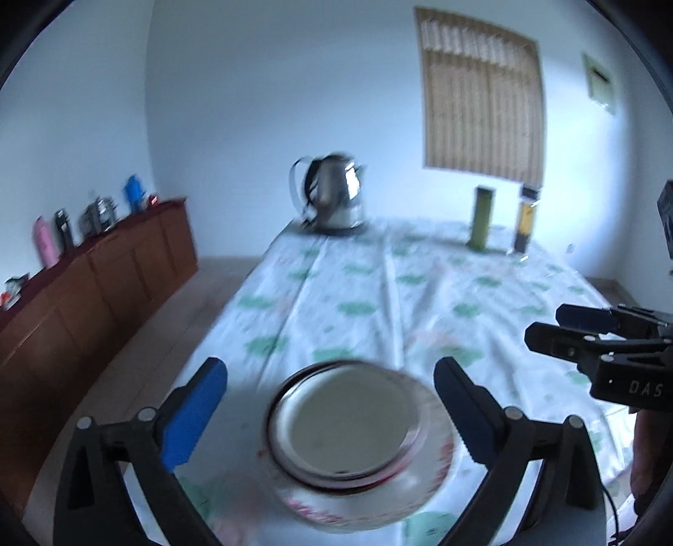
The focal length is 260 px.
### Range to the surface at [193, 280]?
about 226 cm

### Estimate depth: the surface at [208, 283].
about 222 cm

### How far back from the lens is the surface at [344, 118]?
about 163 cm

### Camera distance of the surface at [372, 113]?
about 158 cm

### Work out whether the surface at [232, 149] or the surface at [298, 248] is the more distant one.
the surface at [232, 149]

### I'd like the distance from the camera to the surface at [292, 468].
about 14 cm

### Please determine how far apart the surface at [298, 248] and the surface at [193, 280] are.
about 201 cm

